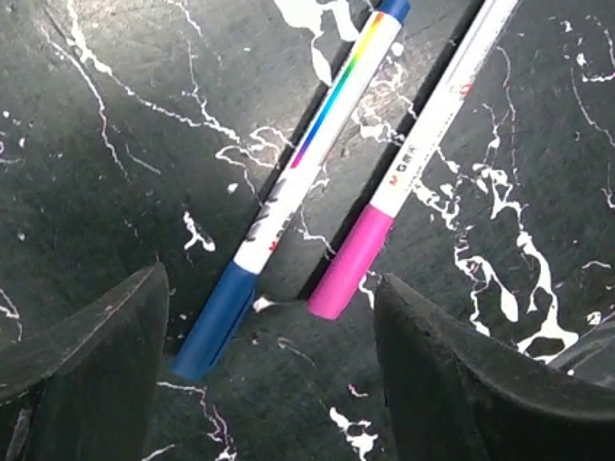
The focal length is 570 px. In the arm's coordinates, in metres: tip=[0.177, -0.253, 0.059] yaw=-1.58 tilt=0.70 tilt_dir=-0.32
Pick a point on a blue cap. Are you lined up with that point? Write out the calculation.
Blue cap: at (228, 304)
Spot straight below the gripper: (240, 244)
Error right in the picture ≈ -0.004 m
Error up in the picture ≈ -0.020 m
Picture right, in the arm's axes = (cos(yaw), sin(yaw)) = (cos(-1.58), sin(-1.58)) = (-0.009, -1.000)
Picture up, in the arm's axes = (-sin(yaw), cos(yaw)) = (1.000, -0.009)
Move = error right · picture right + error up · picture up = -0.004 · (-0.009, -1.000) + (-0.020) · (1.000, -0.009) = (-0.020, 0.004) m
Target = tip + move = (0.177, -0.253) + (-0.020, 0.004) = (0.157, -0.249) m
Distance to move = √((-0.020)² + 0.004²) = 0.02040 m
Lined up (within 0.02 m)? 0.02040 ≥ 0.02, so no
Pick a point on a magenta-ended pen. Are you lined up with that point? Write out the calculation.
Magenta-ended pen: at (354, 258)
Spot straight below the gripper: (240, 244)
Error right in the picture ≈ 0.039 m
Error up in the picture ≈ -0.007 m
Picture right, in the arm's axes = (cos(yaw), sin(yaw)) = (cos(-1.58), sin(-1.58)) = (-0.009, -1.000)
Picture up, in the arm's axes = (-sin(yaw), cos(yaw)) = (1.000, -0.009)
Move = error right · picture right + error up · picture up = 0.039 · (-0.009, -1.000) + (-0.007) · (1.000, -0.009) = (-0.007, -0.039) m
Target = tip + move = (0.177, -0.253) + (-0.007, -0.039) = (0.170, -0.292) m
Distance to move = √((-0.007)² + (-0.039)²) = 0.040 m
Lined up (within 0.02 m)? 0.040 ≥ 0.02, so no
